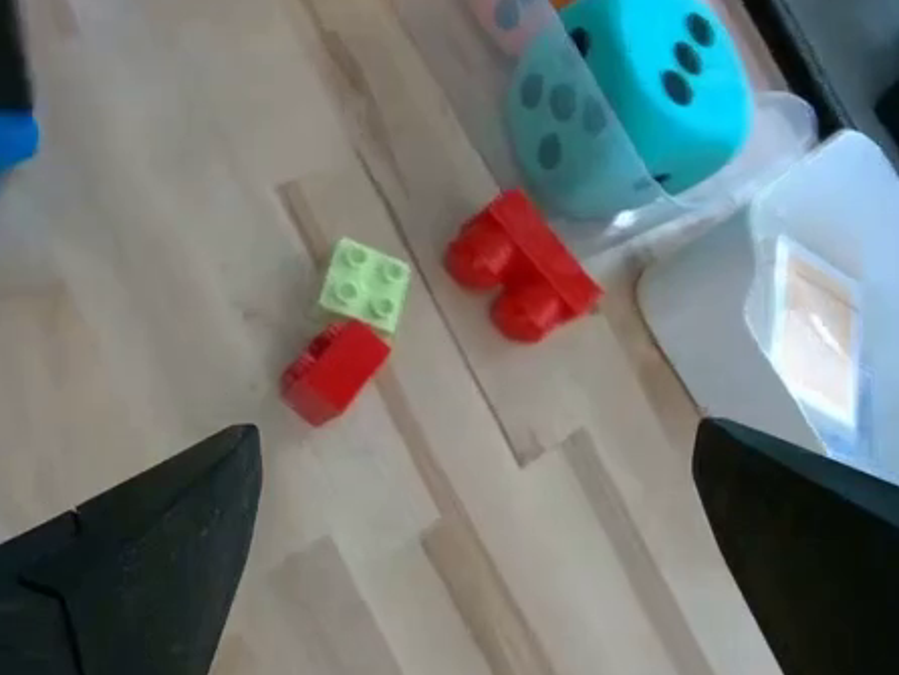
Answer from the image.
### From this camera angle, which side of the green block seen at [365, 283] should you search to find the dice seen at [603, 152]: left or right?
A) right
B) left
A) right

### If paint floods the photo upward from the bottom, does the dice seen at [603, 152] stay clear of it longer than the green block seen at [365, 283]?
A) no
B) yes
B) yes

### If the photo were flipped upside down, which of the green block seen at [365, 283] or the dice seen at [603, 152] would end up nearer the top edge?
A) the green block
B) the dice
A) the green block

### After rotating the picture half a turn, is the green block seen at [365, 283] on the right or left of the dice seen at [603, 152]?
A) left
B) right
B) right

